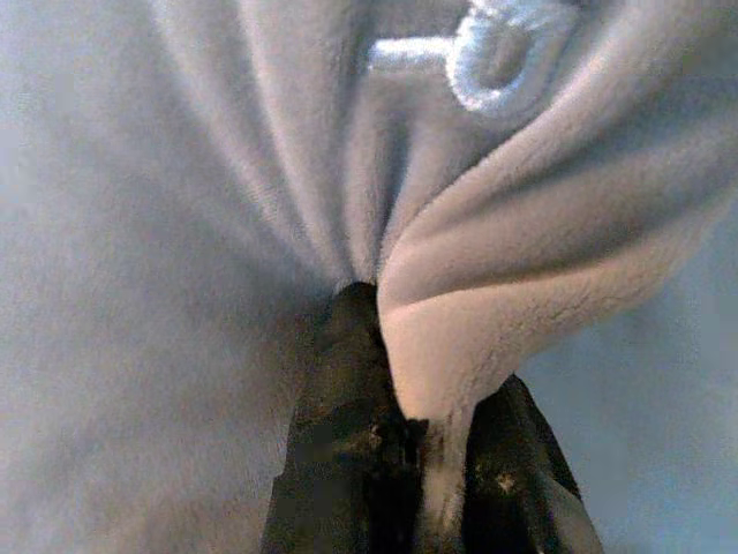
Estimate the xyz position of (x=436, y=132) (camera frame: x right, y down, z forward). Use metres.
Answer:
(0.009, -0.019, 0.064)

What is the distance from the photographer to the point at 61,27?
2.74 inches

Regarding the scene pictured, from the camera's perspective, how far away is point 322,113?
0.068m

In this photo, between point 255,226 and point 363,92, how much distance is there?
1.26 inches

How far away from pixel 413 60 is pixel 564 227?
29mm

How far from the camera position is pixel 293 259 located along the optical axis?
0.087 metres

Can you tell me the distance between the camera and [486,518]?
5.6 cm

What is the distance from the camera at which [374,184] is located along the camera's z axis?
72 mm

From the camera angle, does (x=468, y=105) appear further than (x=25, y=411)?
No

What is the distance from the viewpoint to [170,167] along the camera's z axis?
7.8cm

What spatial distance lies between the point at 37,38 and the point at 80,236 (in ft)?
0.102

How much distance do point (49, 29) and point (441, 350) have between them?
7.4 cm

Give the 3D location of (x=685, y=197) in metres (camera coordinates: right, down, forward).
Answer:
(0.042, -0.010, 0.061)

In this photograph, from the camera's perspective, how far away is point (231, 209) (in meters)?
0.082

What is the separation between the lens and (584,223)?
0.199 ft

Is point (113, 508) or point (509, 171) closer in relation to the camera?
point (509, 171)

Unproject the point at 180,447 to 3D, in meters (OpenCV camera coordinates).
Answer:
(-0.037, 0.034, 0.092)

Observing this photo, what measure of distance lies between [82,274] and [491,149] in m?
0.074

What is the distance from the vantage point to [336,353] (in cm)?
6.7

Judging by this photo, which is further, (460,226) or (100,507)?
(100,507)

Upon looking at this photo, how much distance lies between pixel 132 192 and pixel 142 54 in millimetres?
22
